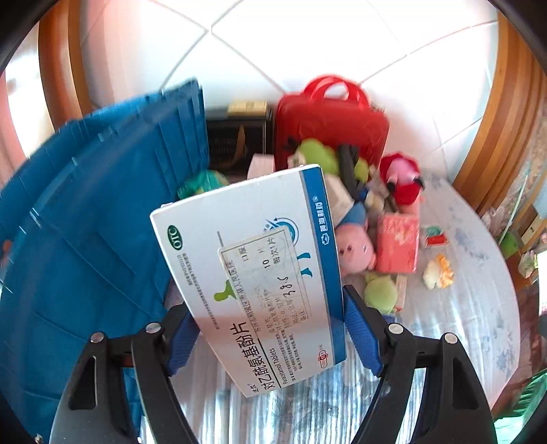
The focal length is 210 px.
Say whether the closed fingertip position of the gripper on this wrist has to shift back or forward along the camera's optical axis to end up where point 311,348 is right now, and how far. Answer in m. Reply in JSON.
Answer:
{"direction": "back", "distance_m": 0.029}

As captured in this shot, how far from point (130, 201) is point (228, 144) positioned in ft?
1.303

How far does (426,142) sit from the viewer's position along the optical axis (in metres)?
0.626

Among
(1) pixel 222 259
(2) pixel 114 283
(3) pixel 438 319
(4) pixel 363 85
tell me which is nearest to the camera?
(1) pixel 222 259

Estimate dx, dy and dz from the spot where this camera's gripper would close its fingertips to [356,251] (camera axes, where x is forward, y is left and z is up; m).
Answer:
(0.207, -0.144, 0.000)

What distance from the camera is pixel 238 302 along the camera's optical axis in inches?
3.46

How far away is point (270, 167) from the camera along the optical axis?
0.413m

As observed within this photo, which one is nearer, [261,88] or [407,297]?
[407,297]

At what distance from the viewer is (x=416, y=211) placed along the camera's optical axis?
18.54 inches

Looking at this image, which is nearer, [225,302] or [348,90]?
[225,302]

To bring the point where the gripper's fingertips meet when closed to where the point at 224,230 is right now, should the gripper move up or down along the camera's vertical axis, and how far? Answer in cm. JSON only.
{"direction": "up", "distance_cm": 3.5}

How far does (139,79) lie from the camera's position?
426mm

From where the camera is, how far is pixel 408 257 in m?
0.361

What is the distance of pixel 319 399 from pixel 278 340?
27.5cm

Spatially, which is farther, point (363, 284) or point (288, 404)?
point (363, 284)

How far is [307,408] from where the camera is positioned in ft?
0.792

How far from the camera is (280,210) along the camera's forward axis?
84 mm

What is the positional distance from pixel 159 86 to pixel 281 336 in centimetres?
71.4

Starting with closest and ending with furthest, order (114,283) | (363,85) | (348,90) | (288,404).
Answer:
1. (114,283)
2. (288,404)
3. (348,90)
4. (363,85)

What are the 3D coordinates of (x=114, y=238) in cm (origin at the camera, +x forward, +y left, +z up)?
(14.9, 14.1, -0.7)

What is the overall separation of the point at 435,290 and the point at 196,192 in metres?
0.540

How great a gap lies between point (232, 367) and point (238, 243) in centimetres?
7.2

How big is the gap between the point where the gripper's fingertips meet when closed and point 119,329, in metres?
0.158

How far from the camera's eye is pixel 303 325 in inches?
3.83

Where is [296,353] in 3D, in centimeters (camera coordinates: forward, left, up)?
(10.0, -1.3, -6.7)

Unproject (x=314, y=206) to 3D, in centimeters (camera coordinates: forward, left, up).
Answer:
(8.7, -1.8, 1.1)

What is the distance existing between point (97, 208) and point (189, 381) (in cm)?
29.6
